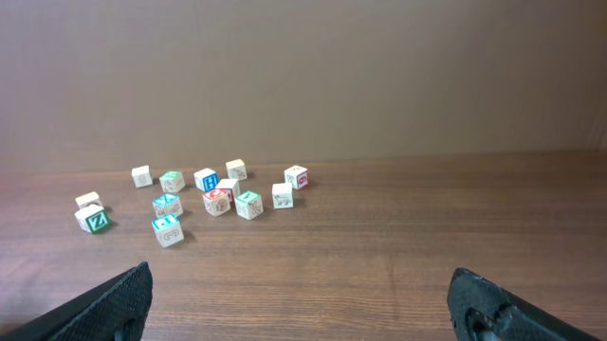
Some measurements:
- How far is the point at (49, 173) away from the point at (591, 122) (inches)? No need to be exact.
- 44 in or so.
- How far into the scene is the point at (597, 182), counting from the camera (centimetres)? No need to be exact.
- The point at (597, 182) sits about 47 cm away.
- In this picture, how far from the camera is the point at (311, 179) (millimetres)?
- About 560 mm from the camera.
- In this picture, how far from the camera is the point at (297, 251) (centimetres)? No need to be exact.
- It's roughly 39 cm from the lens.
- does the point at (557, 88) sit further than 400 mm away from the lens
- Yes.
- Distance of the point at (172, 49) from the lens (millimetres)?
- Around 555 mm.
